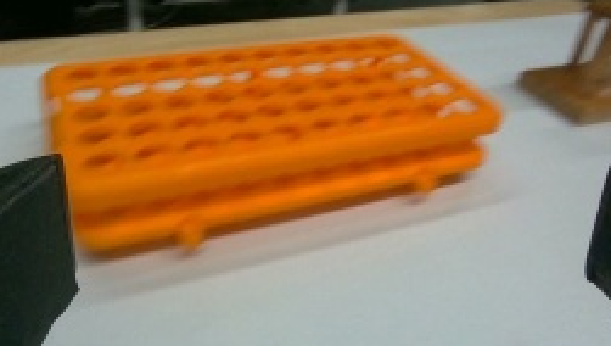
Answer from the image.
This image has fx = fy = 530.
How far do you reckon the spot at [283, 254] is from the spot at [597, 74] (cm)?
28.6 cm
I'd like the distance from the camera to the spot at [32, 254]. (Unit: cm)
7.5 cm
How far is the spot at [130, 10] from me, looking through this camera (cm)?
167.6 cm
